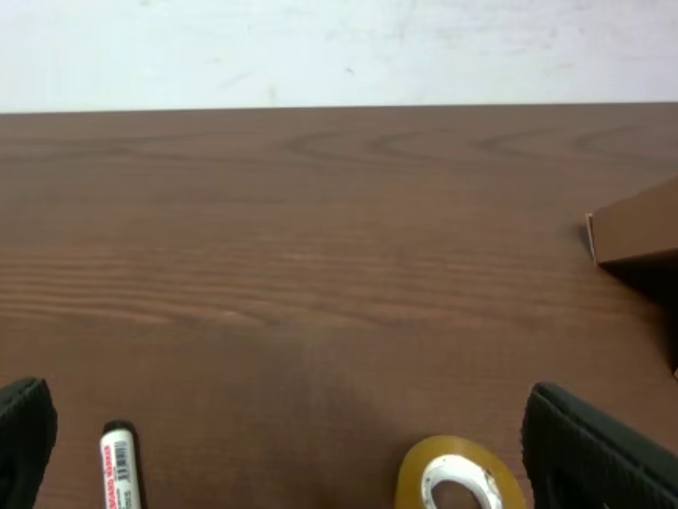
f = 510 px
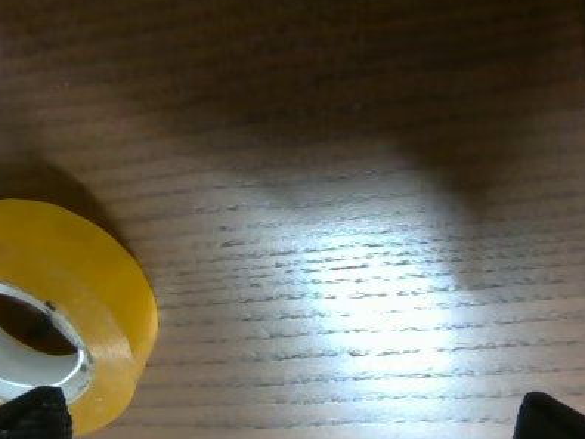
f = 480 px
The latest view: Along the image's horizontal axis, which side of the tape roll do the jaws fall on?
right
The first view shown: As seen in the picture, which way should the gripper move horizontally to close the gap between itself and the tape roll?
right
